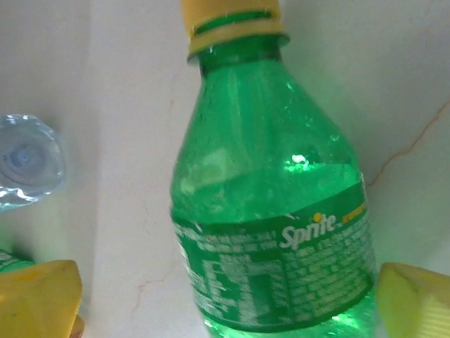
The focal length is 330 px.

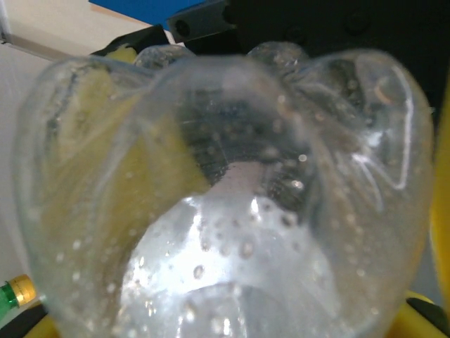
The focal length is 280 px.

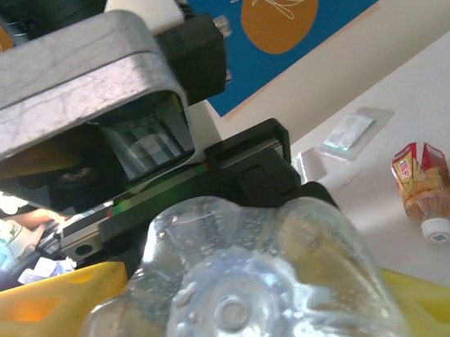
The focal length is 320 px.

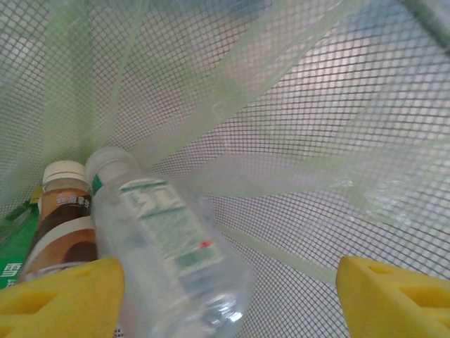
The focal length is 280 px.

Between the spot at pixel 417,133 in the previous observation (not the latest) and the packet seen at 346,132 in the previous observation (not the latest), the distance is 0.131 meters.
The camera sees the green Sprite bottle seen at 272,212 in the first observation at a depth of 0.079 meters.
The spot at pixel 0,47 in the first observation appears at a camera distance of 0.205 meters.
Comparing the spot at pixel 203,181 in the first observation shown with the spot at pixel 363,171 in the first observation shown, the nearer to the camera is the spot at pixel 203,181 in the first observation shown.
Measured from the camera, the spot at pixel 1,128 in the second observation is 0.464 meters away.
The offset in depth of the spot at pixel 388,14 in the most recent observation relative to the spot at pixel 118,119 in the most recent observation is -0.088 meters.
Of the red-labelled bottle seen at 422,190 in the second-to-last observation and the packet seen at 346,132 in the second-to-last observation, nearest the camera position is the red-labelled bottle.
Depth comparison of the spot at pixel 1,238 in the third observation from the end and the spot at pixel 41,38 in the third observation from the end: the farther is the spot at pixel 41,38 in the third observation from the end.
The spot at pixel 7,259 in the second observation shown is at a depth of 0.330 meters.
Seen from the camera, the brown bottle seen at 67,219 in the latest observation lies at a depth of 0.177 meters.
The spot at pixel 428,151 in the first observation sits 0.109 meters from the camera.
